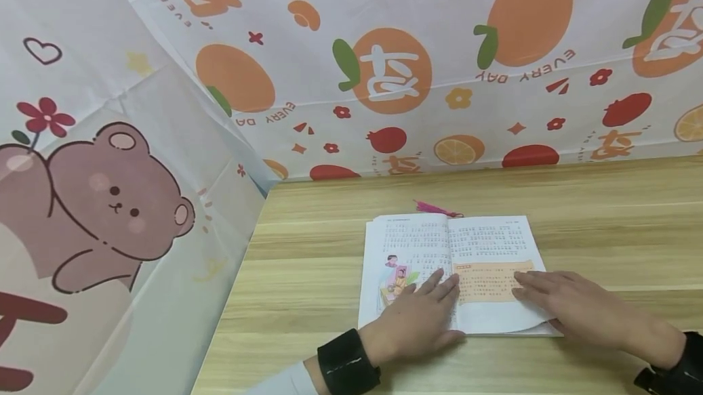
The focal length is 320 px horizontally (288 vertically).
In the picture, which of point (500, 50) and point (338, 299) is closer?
point (500, 50)

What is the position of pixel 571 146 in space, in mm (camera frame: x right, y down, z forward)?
(432, -111, 584)

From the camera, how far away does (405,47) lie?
0.441m

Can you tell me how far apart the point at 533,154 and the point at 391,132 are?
11.82 inches

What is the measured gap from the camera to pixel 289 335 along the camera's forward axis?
509 millimetres

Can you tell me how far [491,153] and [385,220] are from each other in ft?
0.860

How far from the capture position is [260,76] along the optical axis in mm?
503

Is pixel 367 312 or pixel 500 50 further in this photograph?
pixel 367 312

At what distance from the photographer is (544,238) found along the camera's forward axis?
1.744 feet

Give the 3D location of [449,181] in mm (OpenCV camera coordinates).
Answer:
(212, -37, 672)

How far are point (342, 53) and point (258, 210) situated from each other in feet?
1.301

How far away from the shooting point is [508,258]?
0.505 m

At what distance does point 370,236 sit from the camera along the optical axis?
0.584 m

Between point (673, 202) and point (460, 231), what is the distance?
376 millimetres

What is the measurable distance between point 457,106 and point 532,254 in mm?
299

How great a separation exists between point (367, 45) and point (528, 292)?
443 millimetres

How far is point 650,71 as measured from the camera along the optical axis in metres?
0.439

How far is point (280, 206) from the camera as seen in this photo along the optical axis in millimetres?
688

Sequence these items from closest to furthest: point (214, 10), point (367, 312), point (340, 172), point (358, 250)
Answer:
point (214, 10) < point (367, 312) < point (358, 250) < point (340, 172)

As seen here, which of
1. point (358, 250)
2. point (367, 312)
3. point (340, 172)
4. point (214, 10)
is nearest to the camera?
point (214, 10)

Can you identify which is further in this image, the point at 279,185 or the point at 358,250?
the point at 279,185

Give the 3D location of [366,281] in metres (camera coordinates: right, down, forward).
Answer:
(0.025, 0.154, 0.537)

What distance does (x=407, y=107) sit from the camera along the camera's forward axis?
526mm
